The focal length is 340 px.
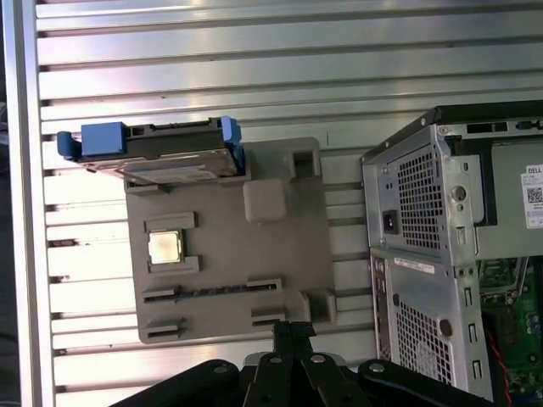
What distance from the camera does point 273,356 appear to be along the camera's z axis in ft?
0.385

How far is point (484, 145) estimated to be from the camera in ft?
0.704

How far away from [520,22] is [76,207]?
56.0 centimetres

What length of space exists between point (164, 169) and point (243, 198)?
119mm

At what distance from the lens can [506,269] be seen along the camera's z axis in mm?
364

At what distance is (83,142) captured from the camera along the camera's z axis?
217mm

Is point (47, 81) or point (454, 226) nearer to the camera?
point (454, 226)

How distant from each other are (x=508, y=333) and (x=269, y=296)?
10.36 inches

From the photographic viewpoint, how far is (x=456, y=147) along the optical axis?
0.213 metres

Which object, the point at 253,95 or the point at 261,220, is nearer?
the point at 261,220

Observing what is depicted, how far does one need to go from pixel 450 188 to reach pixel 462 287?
0.062 m

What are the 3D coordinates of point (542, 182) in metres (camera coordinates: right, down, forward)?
(0.184, -0.017, 0.225)

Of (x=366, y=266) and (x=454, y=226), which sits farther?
(x=366, y=266)

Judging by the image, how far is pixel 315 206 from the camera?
0.374 meters

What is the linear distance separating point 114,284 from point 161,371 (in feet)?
0.359

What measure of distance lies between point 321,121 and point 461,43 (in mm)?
194

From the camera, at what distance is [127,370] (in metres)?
0.368

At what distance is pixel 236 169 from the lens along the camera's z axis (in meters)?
0.310

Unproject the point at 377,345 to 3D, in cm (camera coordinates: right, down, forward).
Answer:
(11.6, 14.8, 36.1)

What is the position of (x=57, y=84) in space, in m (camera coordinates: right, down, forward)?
(-0.243, -0.142, 0.379)

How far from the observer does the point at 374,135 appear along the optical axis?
1.263ft
